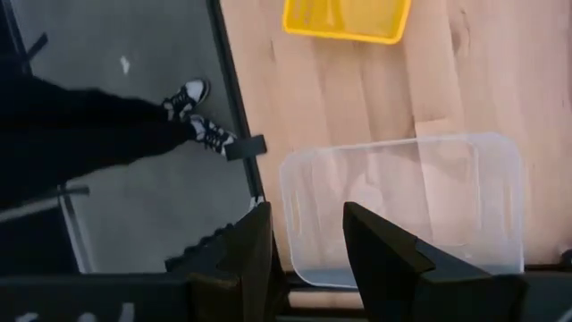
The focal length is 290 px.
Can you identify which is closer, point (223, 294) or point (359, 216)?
point (223, 294)

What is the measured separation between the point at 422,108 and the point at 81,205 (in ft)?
6.296

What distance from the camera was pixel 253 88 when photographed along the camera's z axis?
14.66 inches

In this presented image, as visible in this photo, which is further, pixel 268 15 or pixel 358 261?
pixel 268 15

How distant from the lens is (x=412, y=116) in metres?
0.311

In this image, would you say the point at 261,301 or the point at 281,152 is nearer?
the point at 261,301

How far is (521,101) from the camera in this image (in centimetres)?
27.5

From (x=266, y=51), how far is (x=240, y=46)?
37 mm

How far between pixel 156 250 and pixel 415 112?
154.2 cm

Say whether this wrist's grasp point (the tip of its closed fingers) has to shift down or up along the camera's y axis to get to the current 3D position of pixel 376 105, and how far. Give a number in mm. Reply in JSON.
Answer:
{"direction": "up", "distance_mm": 82}

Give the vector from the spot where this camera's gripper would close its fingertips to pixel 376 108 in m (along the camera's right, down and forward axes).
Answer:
(0.093, -0.079, 0.214)

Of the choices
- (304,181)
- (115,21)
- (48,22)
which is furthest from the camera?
(48,22)

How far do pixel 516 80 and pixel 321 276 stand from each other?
11.82 inches

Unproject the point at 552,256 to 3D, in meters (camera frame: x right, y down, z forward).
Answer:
(0.270, 0.094, 0.289)

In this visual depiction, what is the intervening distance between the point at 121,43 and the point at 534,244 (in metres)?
1.573

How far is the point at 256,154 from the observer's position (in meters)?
0.379

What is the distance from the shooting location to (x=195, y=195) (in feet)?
4.414

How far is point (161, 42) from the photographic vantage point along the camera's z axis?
1.244m

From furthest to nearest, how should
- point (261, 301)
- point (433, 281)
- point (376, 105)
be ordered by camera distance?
point (376, 105) → point (261, 301) → point (433, 281)

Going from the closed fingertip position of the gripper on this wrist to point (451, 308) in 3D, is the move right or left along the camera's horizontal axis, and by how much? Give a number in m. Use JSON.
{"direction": "right", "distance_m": 0.019}

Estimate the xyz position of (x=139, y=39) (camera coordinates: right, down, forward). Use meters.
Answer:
(-0.640, -0.548, 1.285)

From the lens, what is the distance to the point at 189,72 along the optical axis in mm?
1231

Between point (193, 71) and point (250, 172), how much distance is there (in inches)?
38.65

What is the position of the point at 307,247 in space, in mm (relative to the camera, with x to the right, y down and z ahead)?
(31, 113, 387)

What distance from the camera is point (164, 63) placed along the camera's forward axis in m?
1.268

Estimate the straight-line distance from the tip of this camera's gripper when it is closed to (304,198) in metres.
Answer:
0.268

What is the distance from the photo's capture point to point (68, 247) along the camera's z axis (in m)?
1.605
